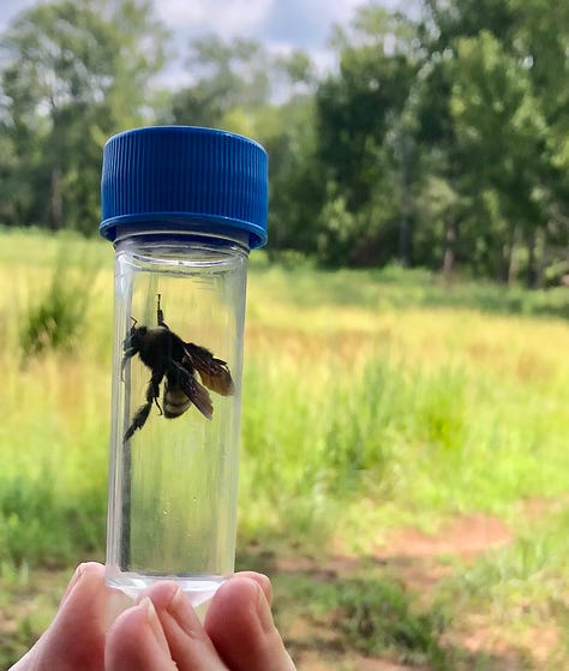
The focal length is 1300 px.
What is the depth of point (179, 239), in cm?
24.1
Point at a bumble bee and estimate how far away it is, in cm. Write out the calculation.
Position in the image: (174, 371)
Endpoints: (131, 327), (213, 413)
Apparent span = √((213 − 131)² + (413 − 327)²) = 119 px
Physical span ≈ 2.3 cm
Depth = focal length × physical span ÷ apparent span = 1300 × 2.3 ÷ 119 = 25.1 cm
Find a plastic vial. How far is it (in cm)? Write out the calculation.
Position in the image: (177, 349)
Endpoints: (169, 576), (187, 126)
Apparent span = √((187 − 169)² + (576 − 126)²) = 450 px
Physical span ≈ 8.9 cm
Depth = focal length × physical span ÷ apparent span = 1300 × 8.9 ÷ 450 = 25.7 cm
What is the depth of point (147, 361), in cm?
24.9
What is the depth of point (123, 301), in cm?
25.8
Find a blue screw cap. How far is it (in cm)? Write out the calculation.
Position in the image: (184, 181)
Endpoints: (102, 175), (267, 187)
Apparent span = √((267 − 102)² + (187 − 175)²) = 165 px
Physical span ≈ 2.9 cm
Depth = focal length × physical span ÷ apparent span = 1300 × 2.9 ÷ 165 = 22.8 cm
